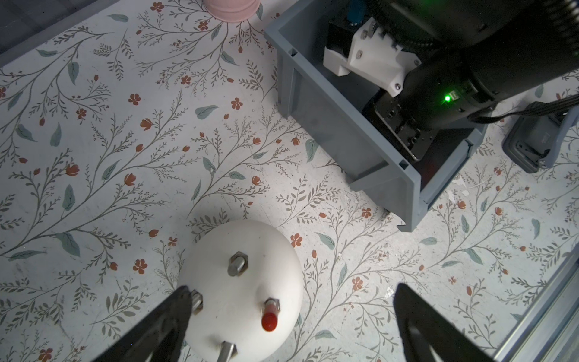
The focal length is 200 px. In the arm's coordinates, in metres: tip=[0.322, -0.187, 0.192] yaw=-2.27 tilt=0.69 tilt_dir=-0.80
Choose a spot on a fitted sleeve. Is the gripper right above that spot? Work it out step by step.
Fitted sleeve: at (269, 322)
Spot straight below the gripper: (282, 267)
Gap right in the image ≈ -0.010 m
Gap up in the image ≈ -0.027 m
Image right, in the arm's axes = (cos(yaw), sin(yaw)) = (cos(-2.27), sin(-2.27)) = (-0.644, -0.765)
Image up, in the arm's axes = (-sin(yaw), cos(yaw)) = (0.765, -0.644)
Move = gap right * image right + gap up * image up = -0.010 * (-0.644, -0.765) + (-0.027) * (0.765, -0.644) = (-0.014, 0.025) m
Goal = tip + move = (0.322, -0.187) + (-0.014, 0.025) = (0.308, -0.162) m
Distance to move = sqrt((-0.014)^2 + 0.025^2) = 0.029 m
Lined up (within 0.02 m)? 0.029 >= 0.02, so no
